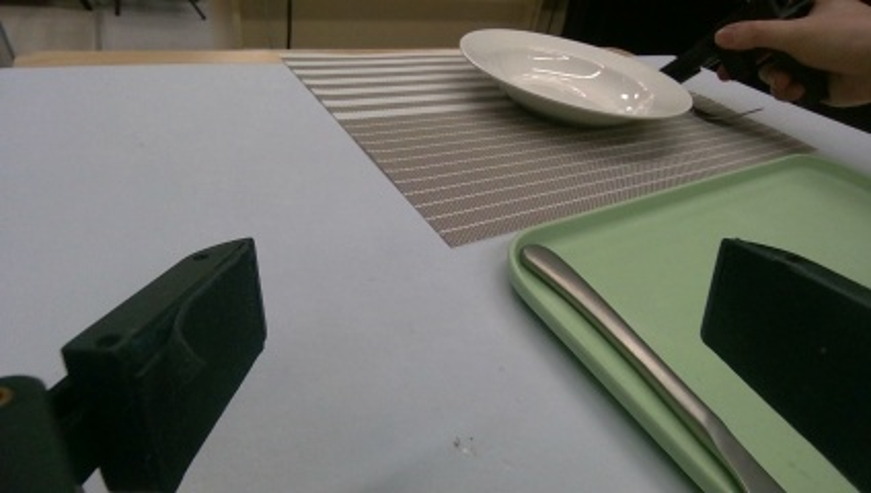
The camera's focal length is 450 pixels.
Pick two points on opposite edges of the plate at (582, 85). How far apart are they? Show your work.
True size: about 18.7 cm
Opposite edges: (467, 56), (684, 110)
Size in the image = sqrt((684 - 467)^2 + (110 - 56)^2) = 224 px
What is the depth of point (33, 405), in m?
0.05
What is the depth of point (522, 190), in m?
0.29
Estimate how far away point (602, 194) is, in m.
0.30
